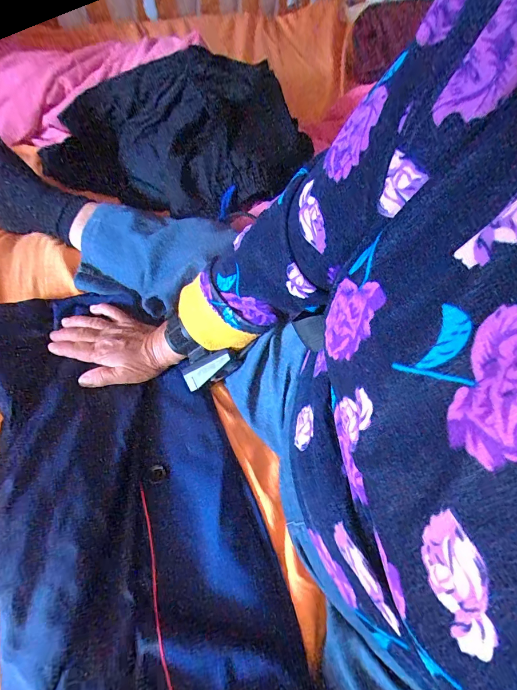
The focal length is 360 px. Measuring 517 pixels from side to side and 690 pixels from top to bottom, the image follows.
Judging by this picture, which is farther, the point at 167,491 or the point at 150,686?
the point at 167,491

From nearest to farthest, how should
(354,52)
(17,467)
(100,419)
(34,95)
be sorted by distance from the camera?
(17,467)
(100,419)
(34,95)
(354,52)

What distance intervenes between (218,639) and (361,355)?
0.950 ft

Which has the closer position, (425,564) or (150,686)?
(425,564)

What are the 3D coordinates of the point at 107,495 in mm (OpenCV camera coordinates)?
(-150, 150, 362)

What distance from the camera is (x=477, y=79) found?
0.153m

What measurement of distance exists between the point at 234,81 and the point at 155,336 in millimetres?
407

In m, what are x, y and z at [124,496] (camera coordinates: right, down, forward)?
(-0.135, 0.153, 0.365)

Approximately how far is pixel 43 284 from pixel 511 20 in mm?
558

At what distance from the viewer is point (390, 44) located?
3.458 ft

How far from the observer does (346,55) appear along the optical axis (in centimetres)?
100.5

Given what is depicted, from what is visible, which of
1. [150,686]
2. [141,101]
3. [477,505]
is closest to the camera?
[477,505]

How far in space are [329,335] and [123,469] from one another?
0.901 ft

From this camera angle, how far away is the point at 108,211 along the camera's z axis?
0.535 meters

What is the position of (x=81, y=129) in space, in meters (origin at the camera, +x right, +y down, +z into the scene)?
(-0.339, -0.413, 0.693)

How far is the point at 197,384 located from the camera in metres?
0.431

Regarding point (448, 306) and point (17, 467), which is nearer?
point (448, 306)

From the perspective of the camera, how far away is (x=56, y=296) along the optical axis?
0.519 m

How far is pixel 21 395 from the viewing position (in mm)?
404

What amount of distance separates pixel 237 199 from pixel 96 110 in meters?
0.331

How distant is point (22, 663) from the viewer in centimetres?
27.4

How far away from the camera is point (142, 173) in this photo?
0.789 meters

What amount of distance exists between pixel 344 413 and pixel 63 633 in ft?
0.944
